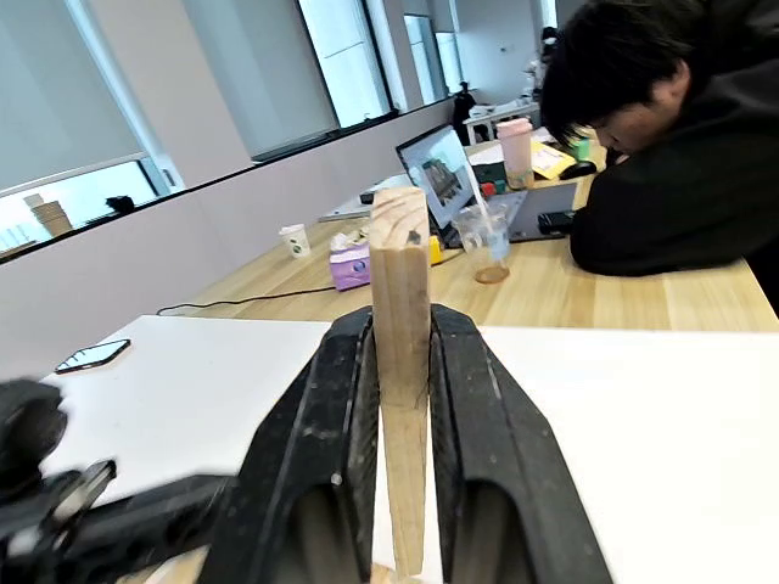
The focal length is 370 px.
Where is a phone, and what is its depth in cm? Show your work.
Position in the image: (95, 355)
Opposite edges: (57, 365), (126, 348)
Apparent size = √((126 − 57)² + (365 − 348)²) = 71 px
Real size ≈ 16.7 cm
Depth = focal length × real size ÷ apparent size = 370 × 16.7 ÷ 71 = 87.0 cm
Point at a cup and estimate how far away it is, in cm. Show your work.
Position in the image: (493, 248)
Opposite edges: (463, 245), (508, 242)
Apparent size = √((508 − 463)² + (245 − 242)²) = 45 px
Real size ≈ 7.8 cm
Depth = focal length × real size ÷ apparent size = 370 × 7.8 ÷ 45 = 64.1 cm
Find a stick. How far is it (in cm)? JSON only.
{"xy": [398, 218], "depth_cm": 8.6}
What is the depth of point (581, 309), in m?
0.53
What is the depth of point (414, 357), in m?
0.09
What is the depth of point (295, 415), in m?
0.06
